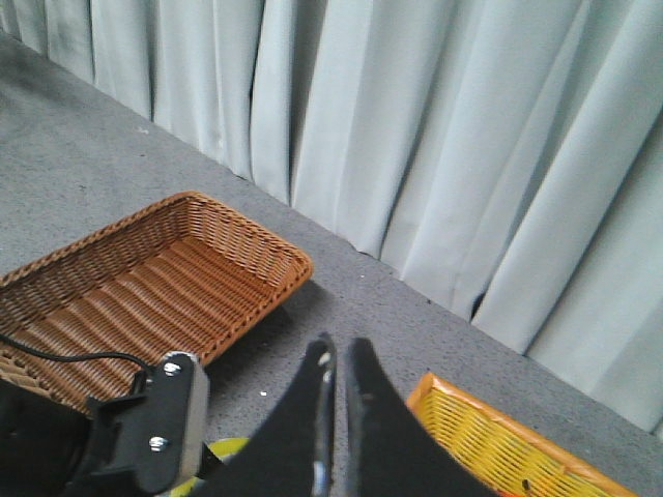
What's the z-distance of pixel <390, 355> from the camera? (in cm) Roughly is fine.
about 63 cm

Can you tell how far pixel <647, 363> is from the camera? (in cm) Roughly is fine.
about 56 cm

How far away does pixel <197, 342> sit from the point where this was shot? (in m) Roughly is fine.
about 0.59 m

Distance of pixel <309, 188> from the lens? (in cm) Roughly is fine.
about 78 cm

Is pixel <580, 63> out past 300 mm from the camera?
yes

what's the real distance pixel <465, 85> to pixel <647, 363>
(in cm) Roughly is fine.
about 36 cm

